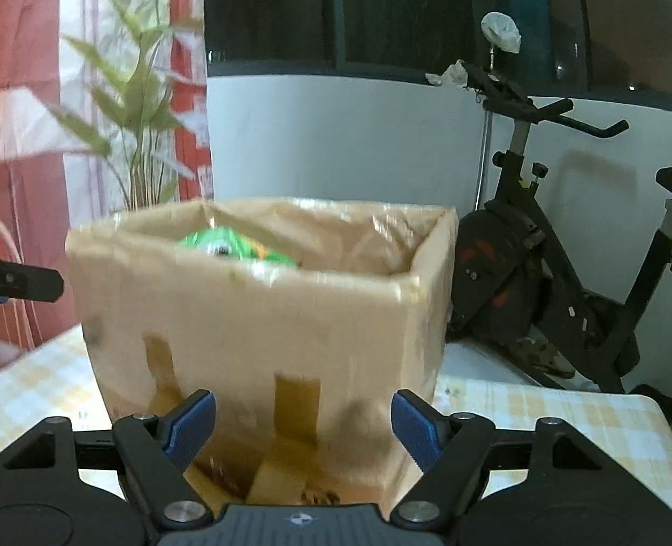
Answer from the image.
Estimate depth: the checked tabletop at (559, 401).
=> 0.42 metres
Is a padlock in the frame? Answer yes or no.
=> no
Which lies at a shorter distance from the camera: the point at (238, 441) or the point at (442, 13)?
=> the point at (238, 441)
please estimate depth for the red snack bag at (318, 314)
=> I can't spot any red snack bag.
